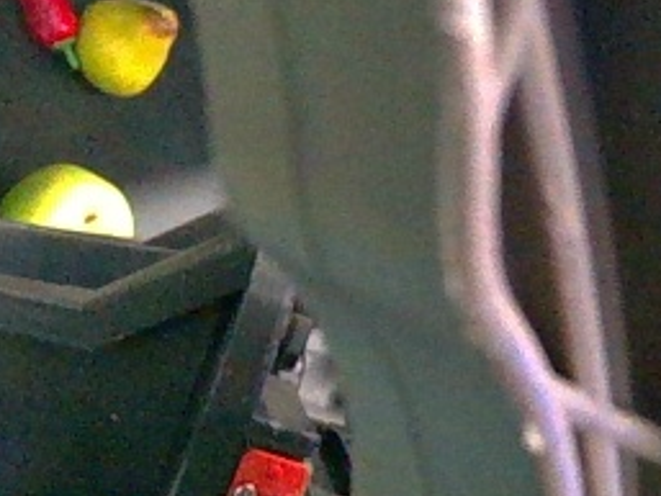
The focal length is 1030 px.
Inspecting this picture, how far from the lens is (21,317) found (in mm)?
120

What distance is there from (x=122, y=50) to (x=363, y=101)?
0.714m

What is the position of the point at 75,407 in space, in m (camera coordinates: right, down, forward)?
(-0.029, 0.018, 0.120)

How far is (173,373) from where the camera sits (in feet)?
0.389

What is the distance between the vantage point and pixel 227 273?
11.7 cm

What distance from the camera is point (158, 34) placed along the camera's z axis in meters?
0.741

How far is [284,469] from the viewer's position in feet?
0.393

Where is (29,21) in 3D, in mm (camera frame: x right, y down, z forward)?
(-205, -156, 726)

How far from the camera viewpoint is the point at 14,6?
2.381ft

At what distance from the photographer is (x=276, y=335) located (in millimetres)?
118

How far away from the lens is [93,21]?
28.89 inches

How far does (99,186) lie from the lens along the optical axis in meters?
0.633

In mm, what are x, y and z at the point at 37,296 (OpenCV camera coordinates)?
(-33, 6, 121)
